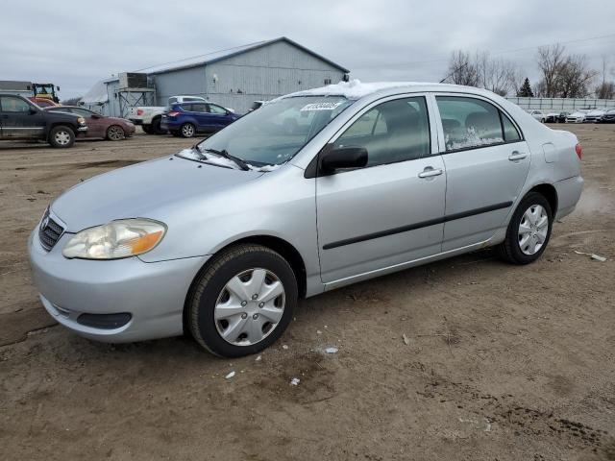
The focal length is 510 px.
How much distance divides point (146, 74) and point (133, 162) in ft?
106

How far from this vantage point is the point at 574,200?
4895 mm

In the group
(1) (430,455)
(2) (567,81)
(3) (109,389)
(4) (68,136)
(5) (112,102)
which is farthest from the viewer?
(2) (567,81)

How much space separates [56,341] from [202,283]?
1232 millimetres

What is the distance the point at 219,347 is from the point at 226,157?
1.36 m

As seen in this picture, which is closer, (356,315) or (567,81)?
(356,315)

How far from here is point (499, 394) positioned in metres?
2.73

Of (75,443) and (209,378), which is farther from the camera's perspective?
(209,378)

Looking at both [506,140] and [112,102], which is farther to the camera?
[112,102]

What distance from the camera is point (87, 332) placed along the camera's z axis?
2.72 meters

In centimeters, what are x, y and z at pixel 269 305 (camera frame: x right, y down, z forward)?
(-23, 46, 308)

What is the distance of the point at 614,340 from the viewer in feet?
10.9

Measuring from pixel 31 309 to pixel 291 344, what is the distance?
1998mm

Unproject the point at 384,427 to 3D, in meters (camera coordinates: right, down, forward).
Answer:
(0.38, 0.96, 2.47)

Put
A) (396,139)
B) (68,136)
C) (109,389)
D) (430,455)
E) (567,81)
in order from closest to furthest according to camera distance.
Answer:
(430,455) < (109,389) < (396,139) < (68,136) < (567,81)

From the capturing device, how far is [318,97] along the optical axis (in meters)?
3.91

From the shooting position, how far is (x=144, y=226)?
2713 millimetres

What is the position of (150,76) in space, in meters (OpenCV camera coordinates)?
(-12.81, -12.58, 41.25)

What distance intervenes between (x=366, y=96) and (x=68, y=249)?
2.20m

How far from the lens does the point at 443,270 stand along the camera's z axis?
4.61 metres

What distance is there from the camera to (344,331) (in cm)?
345

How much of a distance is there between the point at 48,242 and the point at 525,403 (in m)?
2.81

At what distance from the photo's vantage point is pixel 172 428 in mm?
2467
